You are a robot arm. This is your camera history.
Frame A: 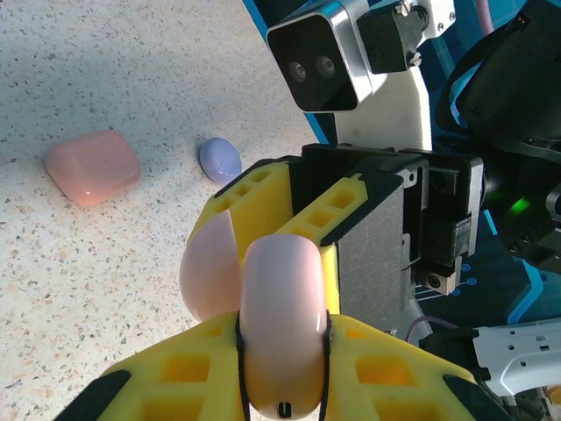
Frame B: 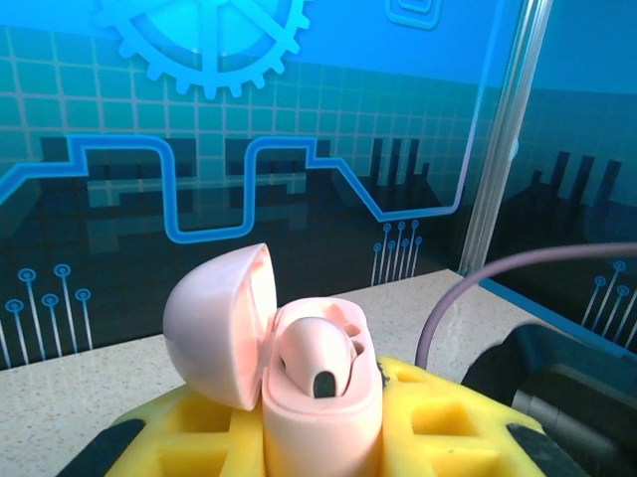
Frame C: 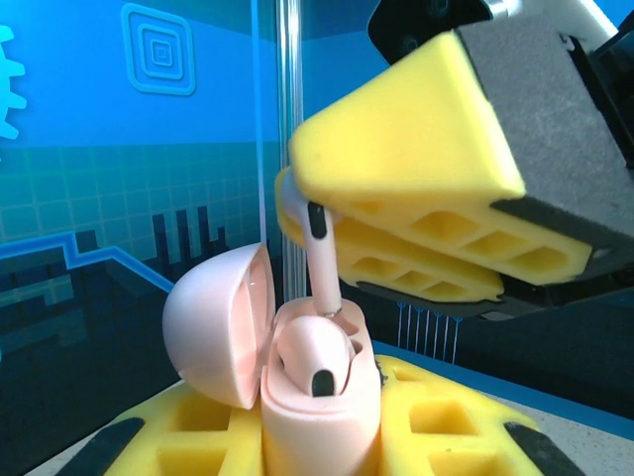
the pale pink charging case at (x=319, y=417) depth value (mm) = 55
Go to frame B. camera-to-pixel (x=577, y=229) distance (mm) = 718
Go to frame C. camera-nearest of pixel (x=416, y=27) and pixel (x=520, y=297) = pixel (x=520, y=297)
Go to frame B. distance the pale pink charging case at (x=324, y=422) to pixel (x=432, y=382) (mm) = 27
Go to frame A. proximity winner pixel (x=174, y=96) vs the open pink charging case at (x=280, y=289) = open pink charging case at (x=280, y=289)
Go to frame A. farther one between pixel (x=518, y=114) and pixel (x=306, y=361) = pixel (x=518, y=114)
